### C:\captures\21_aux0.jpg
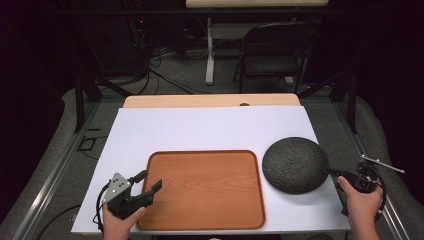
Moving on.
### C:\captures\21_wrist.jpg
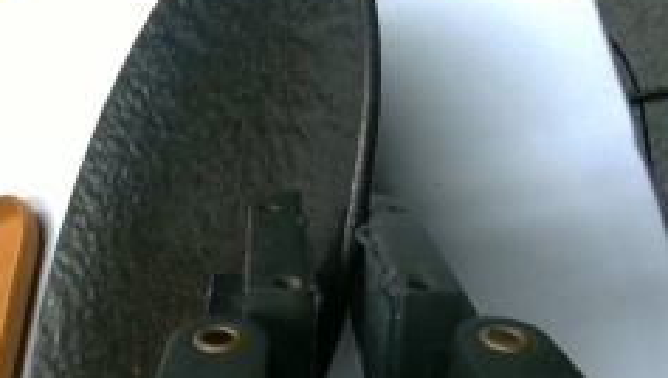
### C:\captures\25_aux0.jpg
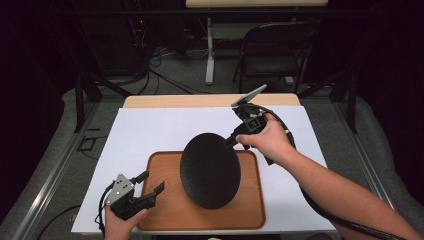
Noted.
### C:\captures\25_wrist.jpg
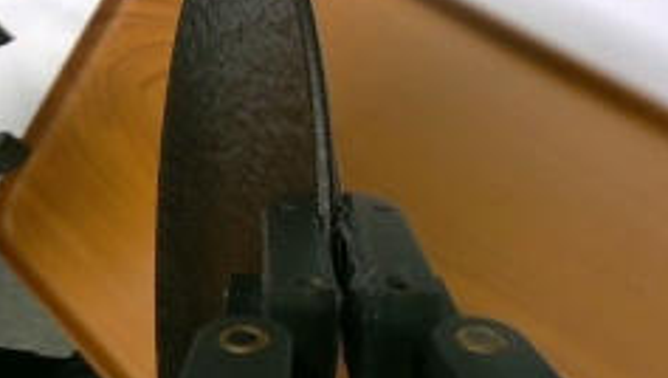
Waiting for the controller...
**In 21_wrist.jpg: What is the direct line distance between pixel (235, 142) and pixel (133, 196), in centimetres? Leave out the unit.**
4.7

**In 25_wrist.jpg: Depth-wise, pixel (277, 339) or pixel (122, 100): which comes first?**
pixel (277, 339)

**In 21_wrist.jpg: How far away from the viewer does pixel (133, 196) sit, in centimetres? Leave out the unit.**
18.8

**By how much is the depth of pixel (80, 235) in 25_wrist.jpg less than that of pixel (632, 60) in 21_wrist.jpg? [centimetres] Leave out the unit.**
52.5

